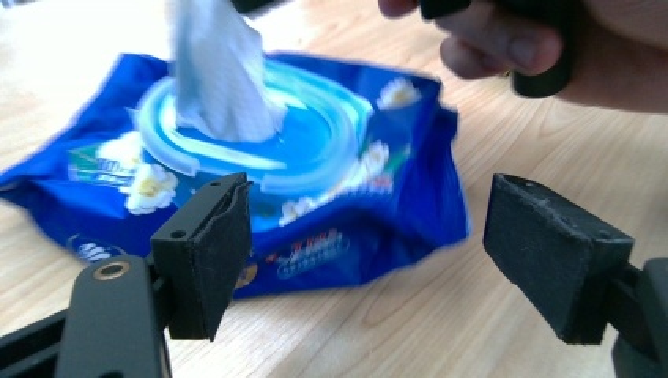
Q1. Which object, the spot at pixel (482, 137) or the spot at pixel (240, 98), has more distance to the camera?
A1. the spot at pixel (482, 137)

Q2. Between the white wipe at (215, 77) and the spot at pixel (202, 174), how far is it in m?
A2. 0.042 m

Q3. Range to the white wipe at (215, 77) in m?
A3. 0.148 m

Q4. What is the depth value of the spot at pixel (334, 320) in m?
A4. 0.148 m

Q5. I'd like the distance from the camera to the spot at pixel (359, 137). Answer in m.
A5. 0.161 m

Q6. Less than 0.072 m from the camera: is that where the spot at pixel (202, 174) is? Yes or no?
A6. no

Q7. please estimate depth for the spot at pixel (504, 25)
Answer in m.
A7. 0.140 m

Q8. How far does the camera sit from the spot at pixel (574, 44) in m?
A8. 0.150 m

